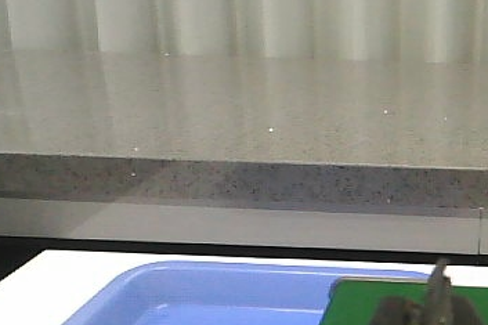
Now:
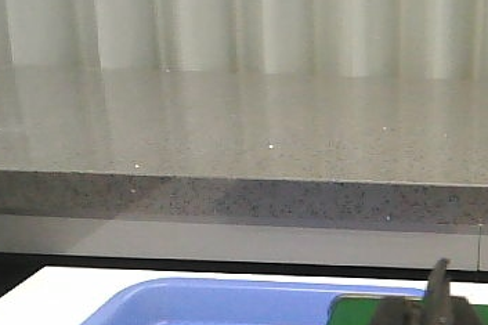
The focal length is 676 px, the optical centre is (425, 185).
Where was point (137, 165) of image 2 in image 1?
[137, 148]
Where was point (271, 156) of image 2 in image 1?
[271, 140]
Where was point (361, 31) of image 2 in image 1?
[361, 14]
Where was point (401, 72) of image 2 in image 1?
[402, 56]
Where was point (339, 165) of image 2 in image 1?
[339, 148]
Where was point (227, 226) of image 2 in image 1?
[227, 209]
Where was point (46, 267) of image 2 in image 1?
[46, 251]
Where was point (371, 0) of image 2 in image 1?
out of view
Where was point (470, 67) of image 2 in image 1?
[471, 50]
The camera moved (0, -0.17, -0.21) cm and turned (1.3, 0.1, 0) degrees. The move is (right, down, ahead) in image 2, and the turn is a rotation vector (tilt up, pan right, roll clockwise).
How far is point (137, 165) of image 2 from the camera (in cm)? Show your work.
Same point in image 1: (137, 148)
Lens distortion: small
With the camera's turn undone = (137, 148) rotated by (-1.3, -0.1, 0) degrees = (136, 163)
Parallax in y = 163 - 165 = -2 px, too small to triangulate
Depth: about 64.8 cm
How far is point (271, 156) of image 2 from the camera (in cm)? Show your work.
Same point in image 1: (271, 140)
Lens distortion: small
With the camera's turn undone = (271, 140) rotated by (-1.3, -0.1, 0) degrees = (270, 155)
Parallax in x = 270 - 271 = -1 px, too small to triangulate
Depth: about 68.5 cm
